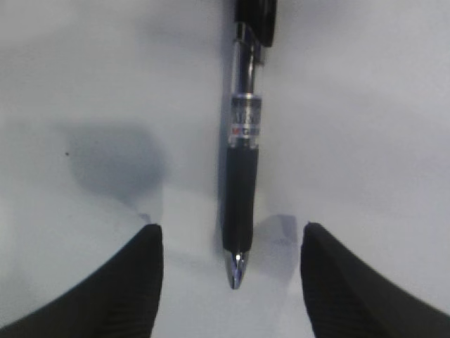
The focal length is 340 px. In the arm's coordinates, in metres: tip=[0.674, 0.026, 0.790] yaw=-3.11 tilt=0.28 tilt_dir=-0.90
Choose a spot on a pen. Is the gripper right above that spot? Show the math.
Pen: pixel (254, 14)
Spot straight below the gripper: (233, 244)
Error right in the image ≈ 0.005 m
Error up in the image ≈ 0.079 m
Image right, in the arm's axes = (cos(yaw), sin(yaw)) = (cos(-3.11), sin(-3.11)) = (-1.000, -0.032)
Image up, in the arm's axes = (-sin(yaw), cos(yaw)) = (0.032, -1.000)
Move = error right × image right + error up × image up = 0.005 × (-1.000, -0.032) + 0.079 × (0.032, -1.000) = (-0.002, -0.079) m
Target = tip + move = (0.674, 0.026) + (-0.002, -0.079) = (0.672, -0.053) m
Length of the move = √((-0.002)² + (-0.079)²) = 0.079 m
Lined up (within 0.02 m)? 0.079 ≥ 0.02, so no
